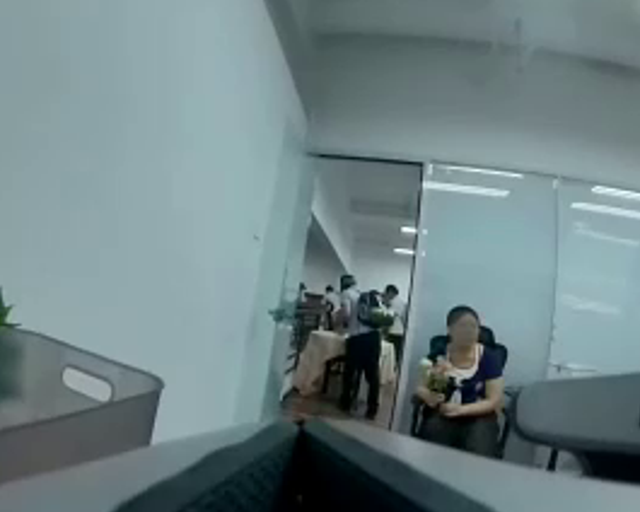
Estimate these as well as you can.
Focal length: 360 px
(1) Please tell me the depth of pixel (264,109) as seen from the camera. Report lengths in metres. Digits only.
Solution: 1.79
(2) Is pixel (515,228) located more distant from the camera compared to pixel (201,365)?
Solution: yep
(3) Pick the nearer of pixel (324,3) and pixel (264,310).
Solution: pixel (264,310)
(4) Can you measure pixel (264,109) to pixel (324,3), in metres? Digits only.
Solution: 1.50
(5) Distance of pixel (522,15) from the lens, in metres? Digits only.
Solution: 2.27
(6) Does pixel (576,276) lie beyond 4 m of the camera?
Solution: nope
